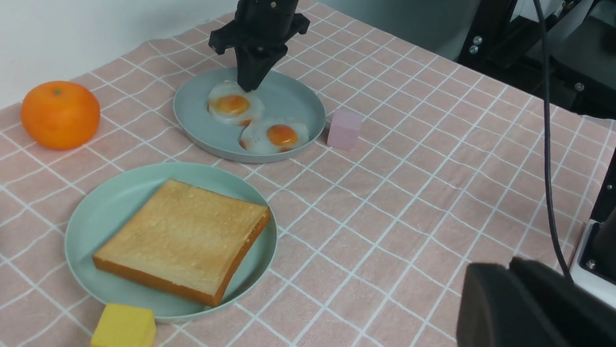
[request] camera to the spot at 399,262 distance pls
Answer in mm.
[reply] 580 mm
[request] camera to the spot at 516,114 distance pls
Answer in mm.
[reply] 859 mm
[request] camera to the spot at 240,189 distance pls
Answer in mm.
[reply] 598 mm
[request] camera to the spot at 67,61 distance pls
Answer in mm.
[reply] 697 mm
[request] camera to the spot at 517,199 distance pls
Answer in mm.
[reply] 689 mm
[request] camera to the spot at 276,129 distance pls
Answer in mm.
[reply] 686 mm
